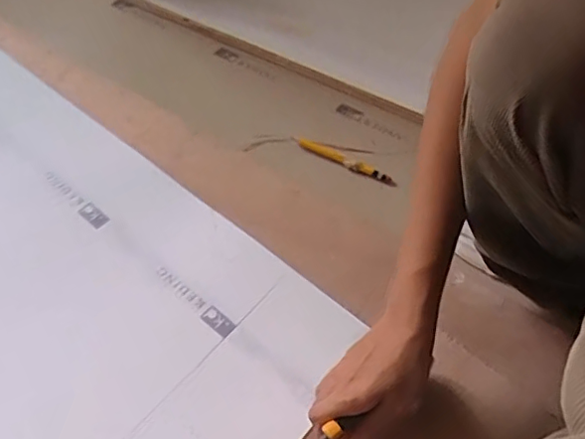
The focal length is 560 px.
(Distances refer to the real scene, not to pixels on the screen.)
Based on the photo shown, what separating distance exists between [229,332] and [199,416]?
91 millimetres

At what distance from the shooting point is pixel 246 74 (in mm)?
846

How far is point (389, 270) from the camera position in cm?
64.8

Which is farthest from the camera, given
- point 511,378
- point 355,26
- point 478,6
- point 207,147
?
point 355,26

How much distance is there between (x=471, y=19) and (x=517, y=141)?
0.565 ft

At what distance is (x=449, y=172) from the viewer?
0.451 metres

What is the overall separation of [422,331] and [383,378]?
0.051 metres

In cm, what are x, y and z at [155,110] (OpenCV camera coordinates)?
(-20.9, -16.5, 85.6)

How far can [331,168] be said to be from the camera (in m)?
0.737

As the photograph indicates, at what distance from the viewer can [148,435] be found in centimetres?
53.9

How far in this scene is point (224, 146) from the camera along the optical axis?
76.3cm

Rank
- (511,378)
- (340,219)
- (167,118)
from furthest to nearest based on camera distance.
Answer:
(167,118) > (340,219) > (511,378)

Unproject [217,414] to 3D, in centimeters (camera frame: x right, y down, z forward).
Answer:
(-7.5, 19.4, 56.0)

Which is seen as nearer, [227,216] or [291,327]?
[291,327]

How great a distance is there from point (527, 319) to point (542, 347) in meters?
0.039

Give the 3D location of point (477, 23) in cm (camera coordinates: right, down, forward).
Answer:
(14.0, -14.8, 42.6)

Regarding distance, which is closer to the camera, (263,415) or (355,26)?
(263,415)

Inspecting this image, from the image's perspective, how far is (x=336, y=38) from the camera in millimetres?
975

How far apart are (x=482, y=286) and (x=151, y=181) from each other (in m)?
0.422

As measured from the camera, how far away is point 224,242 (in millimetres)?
683

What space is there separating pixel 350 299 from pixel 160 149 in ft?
1.089

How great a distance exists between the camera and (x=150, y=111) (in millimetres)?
855
